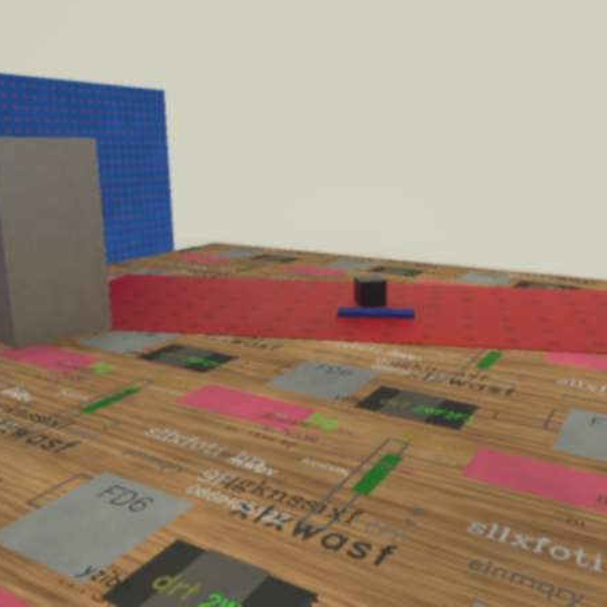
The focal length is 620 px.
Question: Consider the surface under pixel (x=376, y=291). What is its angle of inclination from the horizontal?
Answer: About 90°

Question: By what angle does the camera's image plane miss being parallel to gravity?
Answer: About 14°

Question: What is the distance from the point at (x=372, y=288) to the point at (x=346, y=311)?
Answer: About 4.4 cm

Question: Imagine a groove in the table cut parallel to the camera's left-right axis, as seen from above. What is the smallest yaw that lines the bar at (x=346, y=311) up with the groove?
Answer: About 9°

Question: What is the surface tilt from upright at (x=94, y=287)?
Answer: About 0°

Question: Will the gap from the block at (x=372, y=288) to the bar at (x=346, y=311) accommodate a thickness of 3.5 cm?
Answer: Nope

